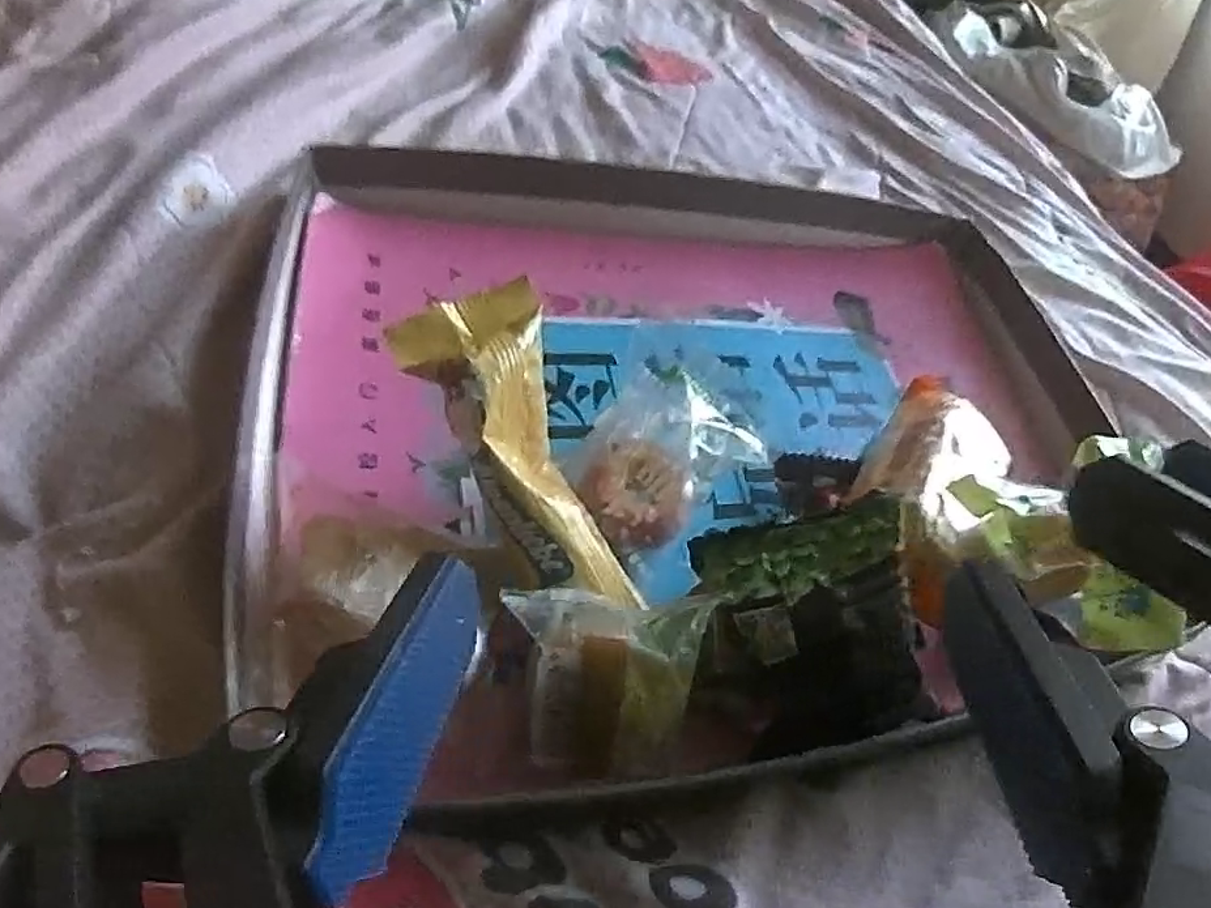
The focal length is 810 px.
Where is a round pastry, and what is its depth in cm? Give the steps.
Location: (635, 484)
Edge pixels: (633, 438), (633, 550)
Apparent size = 550 - 438 = 112 px
True size ≈ 3.0 cm
Depth = focal length · true size / apparent size = 810 · 3.0 / 112 = 21.7 cm
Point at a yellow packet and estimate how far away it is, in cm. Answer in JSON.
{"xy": [482, 348], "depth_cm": 18.2}
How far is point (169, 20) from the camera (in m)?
0.32
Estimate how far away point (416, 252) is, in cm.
27.8
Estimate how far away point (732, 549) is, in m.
0.19
